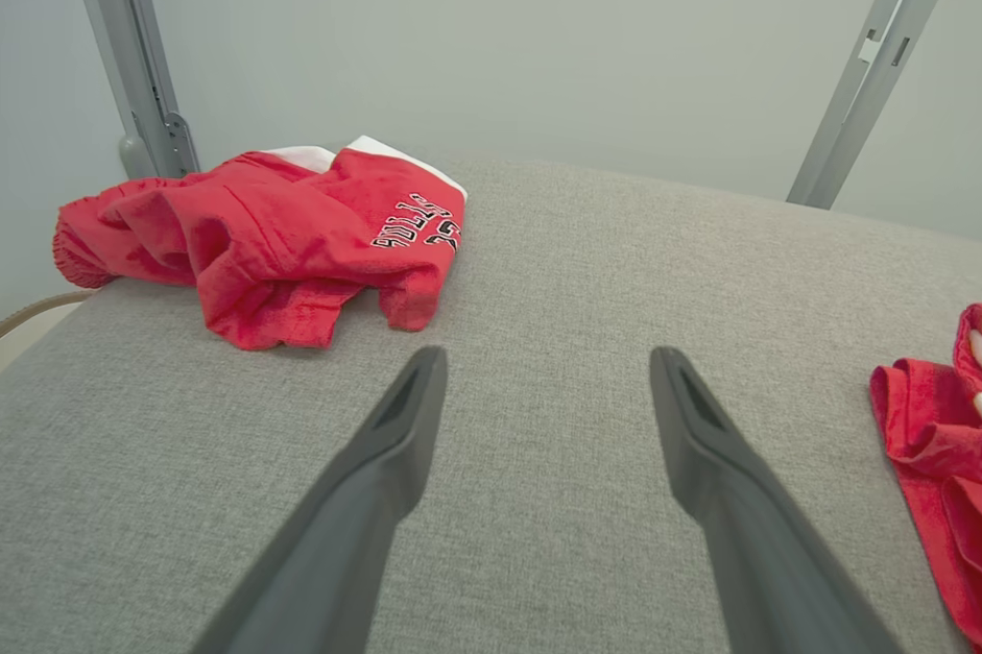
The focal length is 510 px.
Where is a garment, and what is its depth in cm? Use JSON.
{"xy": [284, 229], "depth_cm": 23.9}
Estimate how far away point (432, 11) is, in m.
0.68
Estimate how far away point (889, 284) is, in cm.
36.0
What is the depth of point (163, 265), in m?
0.26
